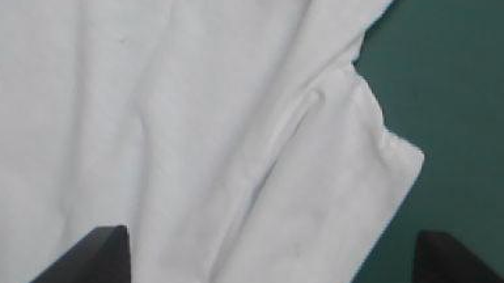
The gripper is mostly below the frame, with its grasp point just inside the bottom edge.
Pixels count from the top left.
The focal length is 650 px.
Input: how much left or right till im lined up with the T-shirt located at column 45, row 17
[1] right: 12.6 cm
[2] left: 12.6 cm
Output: [2] left: 12.6 cm
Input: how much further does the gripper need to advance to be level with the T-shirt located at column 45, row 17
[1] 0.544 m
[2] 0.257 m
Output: [2] 0.257 m
